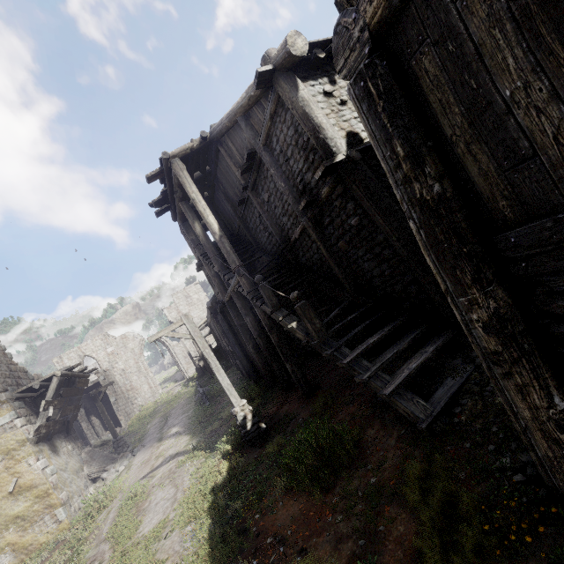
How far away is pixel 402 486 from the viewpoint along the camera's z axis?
4.18m

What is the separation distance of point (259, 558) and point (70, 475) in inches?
581

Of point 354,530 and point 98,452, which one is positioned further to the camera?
point 98,452

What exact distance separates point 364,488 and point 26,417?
16.1 m

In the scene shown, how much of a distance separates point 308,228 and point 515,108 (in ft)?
22.1

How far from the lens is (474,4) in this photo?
1954mm

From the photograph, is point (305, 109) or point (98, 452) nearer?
point (305, 109)

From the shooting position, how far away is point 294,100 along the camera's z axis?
22.2ft

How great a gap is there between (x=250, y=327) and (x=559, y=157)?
444 inches

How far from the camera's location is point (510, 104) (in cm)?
203

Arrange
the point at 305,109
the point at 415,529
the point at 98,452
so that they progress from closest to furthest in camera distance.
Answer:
the point at 415,529 < the point at 305,109 < the point at 98,452

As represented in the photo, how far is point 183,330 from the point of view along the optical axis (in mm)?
38375

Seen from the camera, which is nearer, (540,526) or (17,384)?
(540,526)

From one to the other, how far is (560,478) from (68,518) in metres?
17.0

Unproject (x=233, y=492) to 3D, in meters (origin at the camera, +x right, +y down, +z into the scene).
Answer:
(-1.22, 5.26, 7.06)

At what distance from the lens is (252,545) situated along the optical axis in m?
4.93

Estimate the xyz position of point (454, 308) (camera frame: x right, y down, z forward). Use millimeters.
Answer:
(1746, 272, 2857)

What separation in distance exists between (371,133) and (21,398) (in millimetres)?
18572

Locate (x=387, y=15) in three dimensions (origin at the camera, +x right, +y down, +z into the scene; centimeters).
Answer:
(90, -228, 241)

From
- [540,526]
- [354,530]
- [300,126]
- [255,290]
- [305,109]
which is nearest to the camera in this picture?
[540,526]

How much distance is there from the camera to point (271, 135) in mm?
8508

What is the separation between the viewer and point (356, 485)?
4789mm

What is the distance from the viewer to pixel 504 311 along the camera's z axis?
2.51 m
